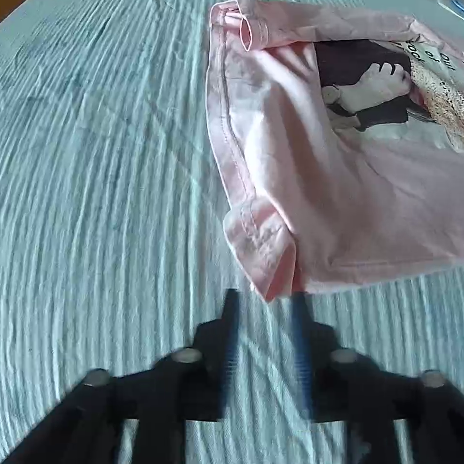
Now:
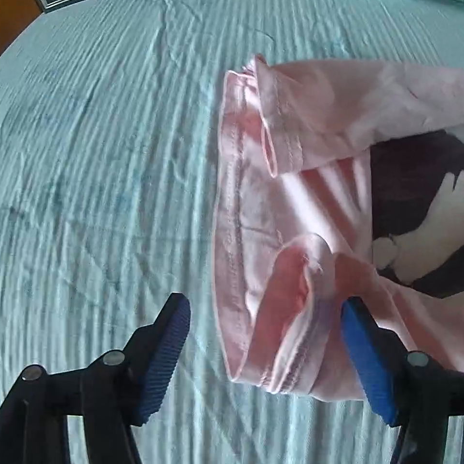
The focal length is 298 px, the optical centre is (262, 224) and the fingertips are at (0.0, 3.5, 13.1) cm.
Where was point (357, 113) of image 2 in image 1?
[303, 24]
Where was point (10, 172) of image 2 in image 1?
[28, 78]
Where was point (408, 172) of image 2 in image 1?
[343, 57]
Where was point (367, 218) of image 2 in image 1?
[315, 74]
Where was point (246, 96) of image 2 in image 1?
[226, 20]
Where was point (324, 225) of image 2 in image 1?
[285, 74]
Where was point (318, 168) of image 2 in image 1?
[279, 47]
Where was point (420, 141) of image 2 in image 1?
[351, 44]
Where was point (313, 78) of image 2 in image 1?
[272, 5]
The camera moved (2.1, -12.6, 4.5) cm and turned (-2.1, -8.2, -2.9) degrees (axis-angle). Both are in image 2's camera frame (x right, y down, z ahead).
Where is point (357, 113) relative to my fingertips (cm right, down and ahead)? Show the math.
Same point in image 1: (303, 24)
Lens distortion: too large to triangulate
Depth ≈ 17.6 cm
Right of the camera ≈ 6.1 cm
Down from the camera ≈ -7.2 cm
From the fingertips = (right, down, depth) - fingertips = (6.1, -7.2, 17.6) - (0.0, 3.5, 13.1) = (6.1, -10.7, 4.5) cm
Would closing now pinch that exact spot? no
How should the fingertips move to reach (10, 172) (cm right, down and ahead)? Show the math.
Same point in image 1: (28, 78)
Lens distortion: too large to triangulate
Depth ≈ 19.3 cm
Right of the camera ≈ -22.7 cm
Down from the camera ≈ -4.7 cm
From the fingertips = (right, down, depth) - fingertips = (-22.7, -4.7, 19.3) - (0.0, 3.5, 13.1) = (-22.7, -8.2, 6.2) cm
Would closing now pinch that exact spot? no
